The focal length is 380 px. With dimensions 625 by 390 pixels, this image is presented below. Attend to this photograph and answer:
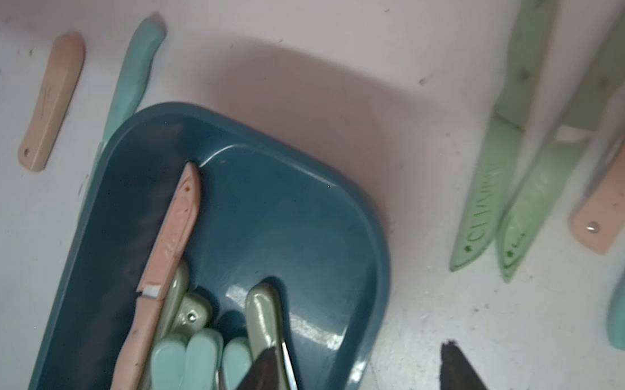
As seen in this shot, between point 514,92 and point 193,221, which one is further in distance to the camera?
point 193,221

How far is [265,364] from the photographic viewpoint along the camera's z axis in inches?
3.50

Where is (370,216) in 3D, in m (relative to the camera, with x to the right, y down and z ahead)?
(0.030, 0.010, 0.192)

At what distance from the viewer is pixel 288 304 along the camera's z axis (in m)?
0.256

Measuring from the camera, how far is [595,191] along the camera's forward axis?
0.609ft

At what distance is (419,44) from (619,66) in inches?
4.30

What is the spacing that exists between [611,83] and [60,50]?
37.7cm

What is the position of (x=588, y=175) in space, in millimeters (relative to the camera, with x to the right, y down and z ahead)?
(151, -10, 189)

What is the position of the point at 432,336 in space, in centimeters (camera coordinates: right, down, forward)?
(7.3, 7.8, 22.9)

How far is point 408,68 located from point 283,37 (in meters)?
0.086

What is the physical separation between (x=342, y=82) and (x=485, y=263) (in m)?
0.135

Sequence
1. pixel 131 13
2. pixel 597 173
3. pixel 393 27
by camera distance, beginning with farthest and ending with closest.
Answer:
pixel 131 13
pixel 393 27
pixel 597 173

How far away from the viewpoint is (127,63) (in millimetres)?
290

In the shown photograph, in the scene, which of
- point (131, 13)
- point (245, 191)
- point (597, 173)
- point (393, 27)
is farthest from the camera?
point (131, 13)

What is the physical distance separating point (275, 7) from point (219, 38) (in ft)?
0.149

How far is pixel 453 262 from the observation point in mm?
217

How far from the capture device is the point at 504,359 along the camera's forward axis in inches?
8.49

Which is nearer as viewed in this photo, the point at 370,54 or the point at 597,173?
the point at 597,173

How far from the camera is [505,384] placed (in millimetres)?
217

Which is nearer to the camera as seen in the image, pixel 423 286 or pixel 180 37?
pixel 423 286

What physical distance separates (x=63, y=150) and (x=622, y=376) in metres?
0.398

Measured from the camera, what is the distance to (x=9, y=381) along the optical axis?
352mm

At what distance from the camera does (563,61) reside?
190 millimetres
